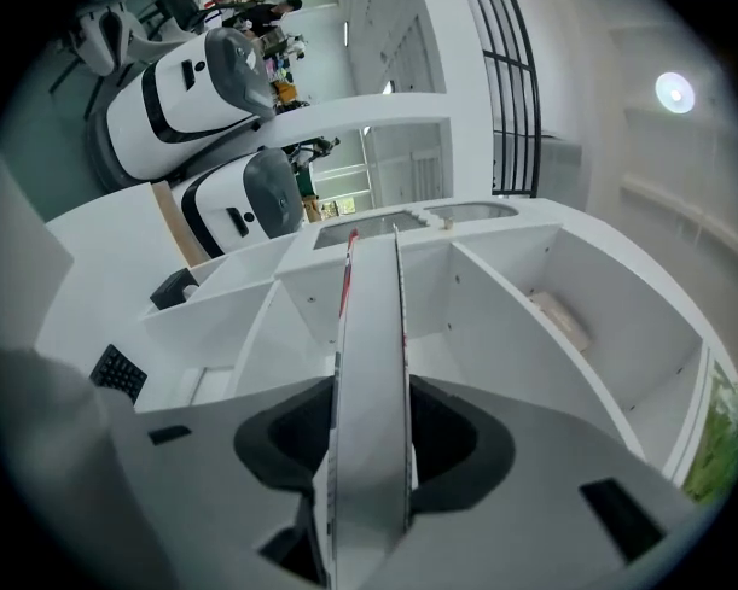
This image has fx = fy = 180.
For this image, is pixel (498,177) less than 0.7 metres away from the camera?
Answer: Nope.
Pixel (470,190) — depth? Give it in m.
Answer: 1.420
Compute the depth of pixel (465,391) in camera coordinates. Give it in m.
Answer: 0.076
